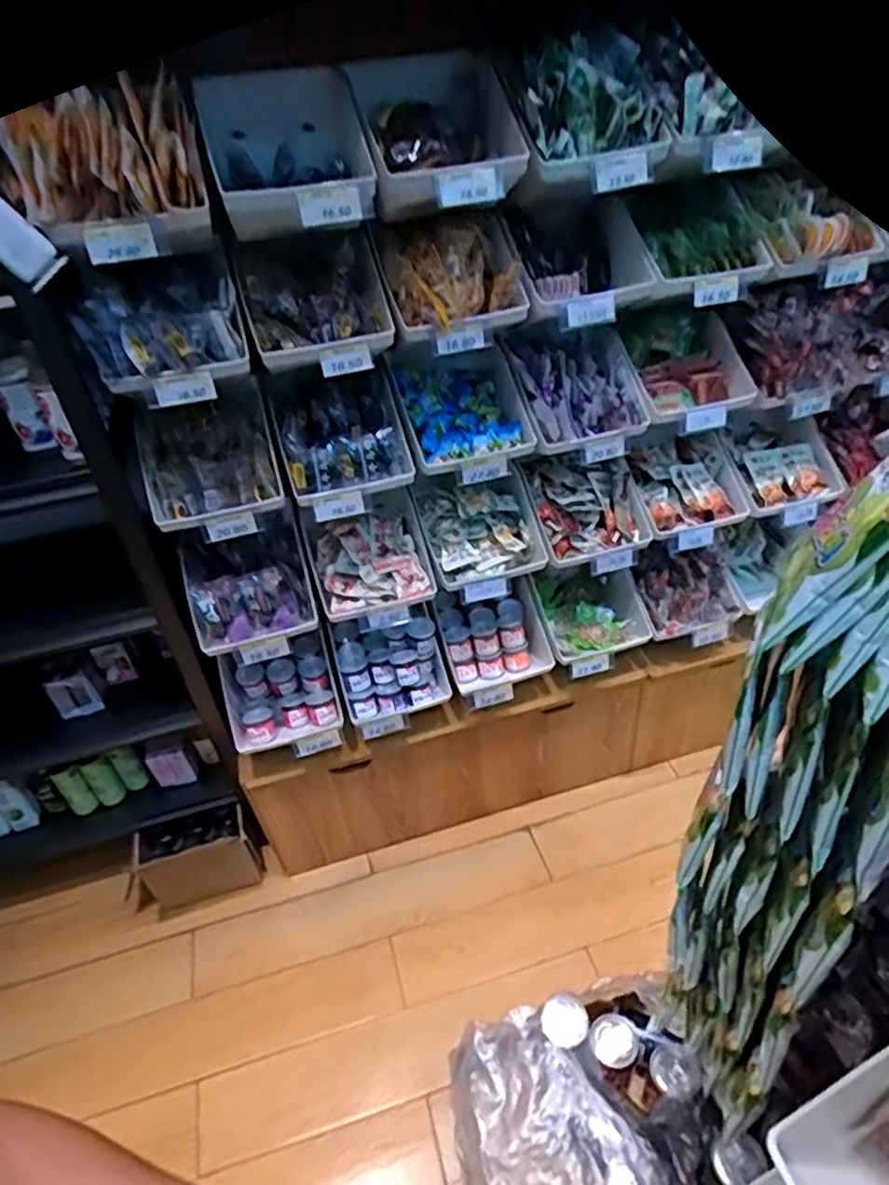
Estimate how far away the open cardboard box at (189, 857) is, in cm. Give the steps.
Endpoints: (130, 881), (254, 841)
Real size ≈ 29.7 cm
Size in pixels = sqrt((254 - 130)^2 + (881 - 841)^2) = 130 px
Focal length ≈ 680 px
Distance = focal length * real size / size in pixels = 680 * 29.7 / 130 = 155.4 cm
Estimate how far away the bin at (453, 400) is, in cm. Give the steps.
Endpoints: (413, 348), (441, 474)
Real size ≈ 23.7 cm
Size in pixels = sqrt((441 - 413)^2 + (474 - 348)^2) = 129 px
Distance = focal length * real size / size in pixels = 680 * 23.7 / 129 = 124.9 cm
